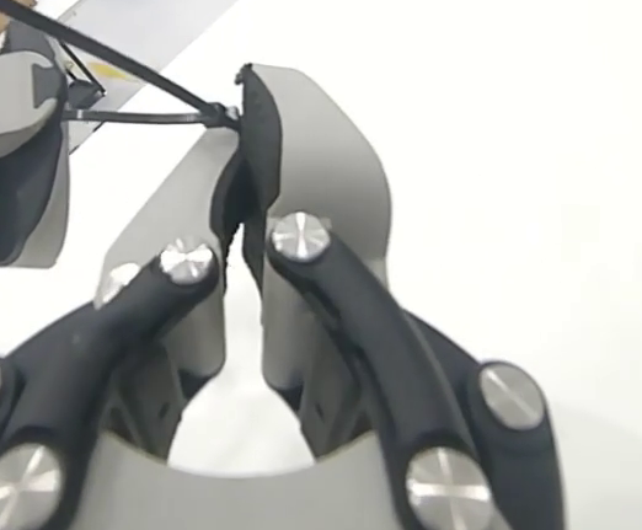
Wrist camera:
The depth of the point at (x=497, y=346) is 26.2 cm.
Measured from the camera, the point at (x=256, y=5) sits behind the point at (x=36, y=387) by 51.6 cm.
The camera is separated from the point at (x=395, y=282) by 30.4 cm.
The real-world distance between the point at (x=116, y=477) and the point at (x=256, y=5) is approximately 61.8 cm.
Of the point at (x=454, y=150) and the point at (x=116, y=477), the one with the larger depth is the point at (x=454, y=150).
